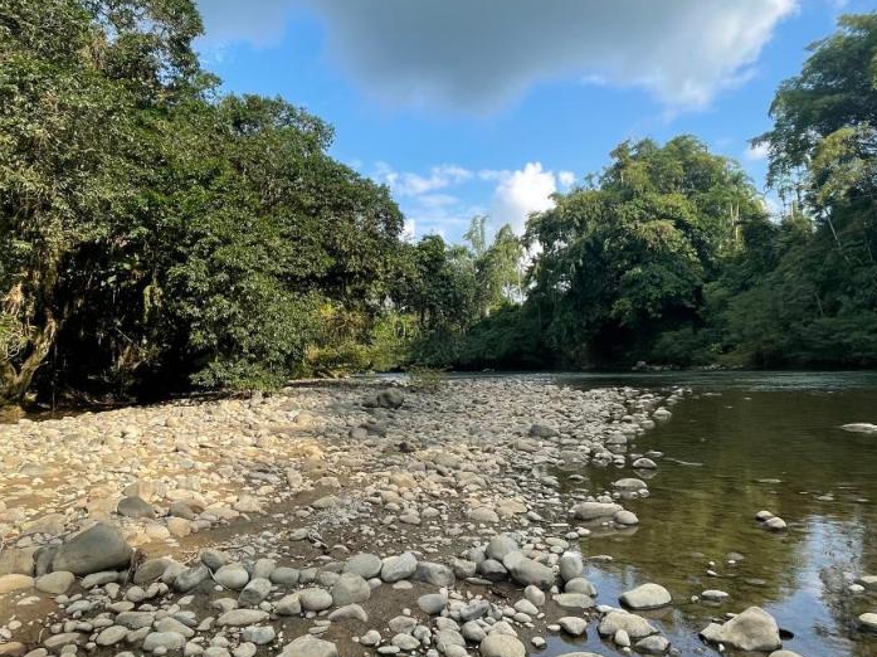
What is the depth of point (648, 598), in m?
3.96
